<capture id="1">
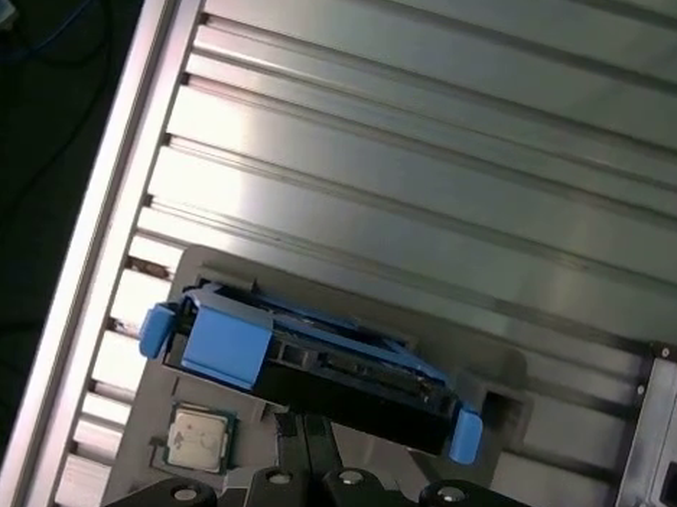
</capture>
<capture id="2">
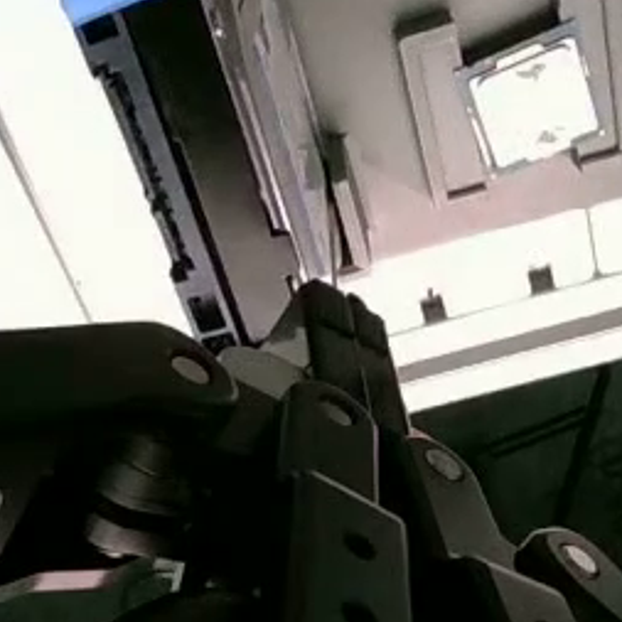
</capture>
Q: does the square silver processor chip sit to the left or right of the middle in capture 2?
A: Right.
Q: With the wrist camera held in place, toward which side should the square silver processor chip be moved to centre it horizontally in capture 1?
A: Right.
